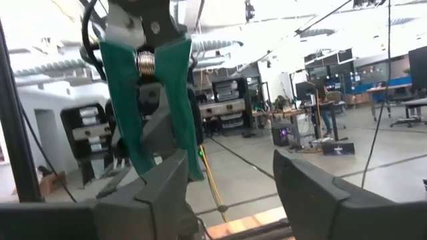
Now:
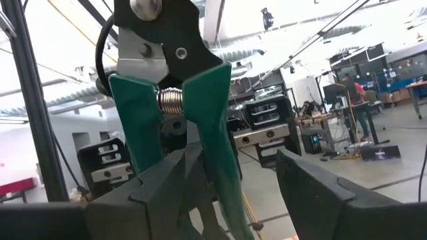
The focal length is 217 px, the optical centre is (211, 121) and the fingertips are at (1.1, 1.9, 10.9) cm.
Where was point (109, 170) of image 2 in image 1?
[89, 130]
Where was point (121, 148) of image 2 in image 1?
[100, 111]
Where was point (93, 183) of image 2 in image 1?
[74, 141]
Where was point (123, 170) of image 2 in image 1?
[102, 130]
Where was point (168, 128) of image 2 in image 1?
[144, 97]
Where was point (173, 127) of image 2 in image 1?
[148, 95]
